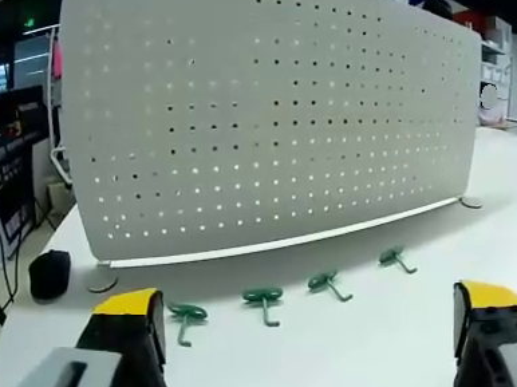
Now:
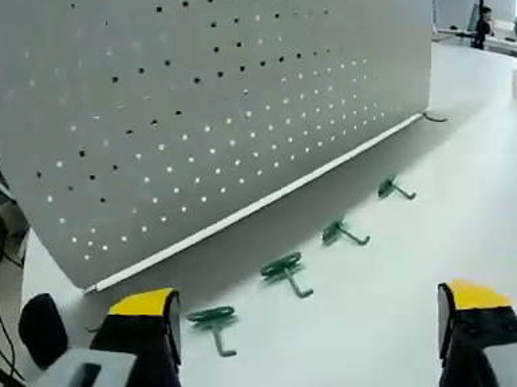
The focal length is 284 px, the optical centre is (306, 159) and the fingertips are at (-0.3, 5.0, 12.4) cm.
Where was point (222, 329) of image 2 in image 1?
[189, 325]
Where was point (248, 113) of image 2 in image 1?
[279, 162]
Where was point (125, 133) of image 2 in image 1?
[169, 151]
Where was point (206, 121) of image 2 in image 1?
[241, 160]
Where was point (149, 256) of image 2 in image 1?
[162, 256]
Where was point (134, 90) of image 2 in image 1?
[187, 120]
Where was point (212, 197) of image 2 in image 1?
[229, 225]
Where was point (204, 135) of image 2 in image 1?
[233, 172]
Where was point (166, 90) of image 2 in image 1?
[214, 126]
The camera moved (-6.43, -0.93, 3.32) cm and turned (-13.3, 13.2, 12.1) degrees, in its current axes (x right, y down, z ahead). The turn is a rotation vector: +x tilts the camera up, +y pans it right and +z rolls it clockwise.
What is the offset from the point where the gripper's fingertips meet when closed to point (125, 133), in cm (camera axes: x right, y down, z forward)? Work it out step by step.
In image 1: (169, 151)
Lens distortion: too large to triangulate
Depth by eye ≈ 22.1 cm
Right of the camera ≈ -16.6 cm
Down from the camera ≈ -2.4 cm
Offset = (right, down, depth) - fingertips = (-16.6, -2.4, 22.1) - (-0.3, 5.0, 12.4) = (-16.3, -7.4, 9.7) cm
Between the fingers? no
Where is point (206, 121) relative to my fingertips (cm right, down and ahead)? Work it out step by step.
In image 1: (241, 160)
Lens distortion: small
Without the rotation = (241, 160) rotated by (13.3, -13.2, -12.1) degrees = (159, 113)
Disparity in x = 159 - 206 = -47 px
Pixels from centre = 159 - 306 = -147 px
Depth = (focal length · move right - pixels from centre · move ahead) / disparity = (284 · (-6.43) - (-147) · 3.32) / (-47) = (-1826.12 - (-488.04)) / (-47) = -1338.08 / (-47) = 28.5 cm
Right of the camera ≈ -10.5 cm
Down from the camera ≈ -4.0 cm
Offset = (right, down, depth) - fingertips = (-10.5, -4.0, 28.5) - (-0.3, 5.0, 12.4) = (-10.2, -9.0, 16.1) cm
Between the fingers? no
